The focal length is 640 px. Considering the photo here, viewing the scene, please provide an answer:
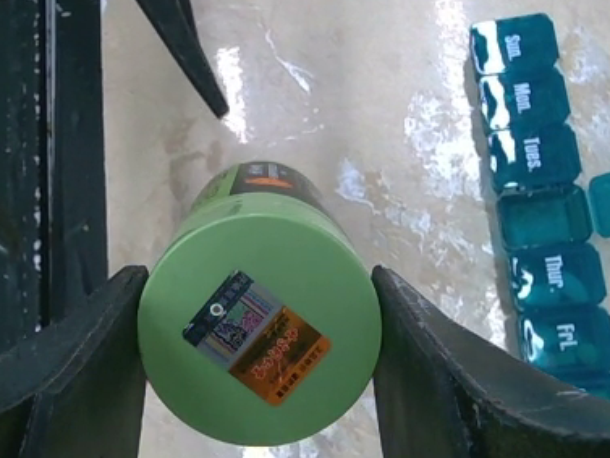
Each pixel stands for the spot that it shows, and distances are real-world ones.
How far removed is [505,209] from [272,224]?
0.213 meters

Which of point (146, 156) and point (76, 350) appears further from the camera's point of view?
point (146, 156)

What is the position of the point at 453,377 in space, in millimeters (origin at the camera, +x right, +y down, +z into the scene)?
(20, 20, 87)

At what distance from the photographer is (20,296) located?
1.164 feet

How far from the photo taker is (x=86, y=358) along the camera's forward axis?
91 millimetres

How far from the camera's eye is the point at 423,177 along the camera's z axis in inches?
13.15

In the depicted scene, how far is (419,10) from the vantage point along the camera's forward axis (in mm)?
351

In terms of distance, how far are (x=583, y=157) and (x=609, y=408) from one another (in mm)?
276

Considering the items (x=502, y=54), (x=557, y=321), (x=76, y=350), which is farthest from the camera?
(x=502, y=54)

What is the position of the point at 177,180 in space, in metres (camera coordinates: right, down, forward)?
(-0.072, -0.028, 0.356)

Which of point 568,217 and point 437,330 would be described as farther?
point 568,217

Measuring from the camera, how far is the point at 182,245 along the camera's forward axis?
12.3 centimetres

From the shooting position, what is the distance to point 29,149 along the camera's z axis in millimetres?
372

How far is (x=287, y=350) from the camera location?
0.128 metres

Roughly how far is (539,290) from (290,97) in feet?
0.536

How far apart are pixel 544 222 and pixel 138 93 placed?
23.4cm

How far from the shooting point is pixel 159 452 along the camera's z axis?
331mm

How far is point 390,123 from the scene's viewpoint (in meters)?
0.342

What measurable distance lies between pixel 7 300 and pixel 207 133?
14.9 centimetres

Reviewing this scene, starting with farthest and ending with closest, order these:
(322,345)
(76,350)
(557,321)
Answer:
(557,321)
(322,345)
(76,350)

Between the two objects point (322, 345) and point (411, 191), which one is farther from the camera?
point (411, 191)

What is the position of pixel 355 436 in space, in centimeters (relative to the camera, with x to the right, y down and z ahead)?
(2.4, 10.1, 31.7)

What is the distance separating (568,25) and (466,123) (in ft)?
0.245
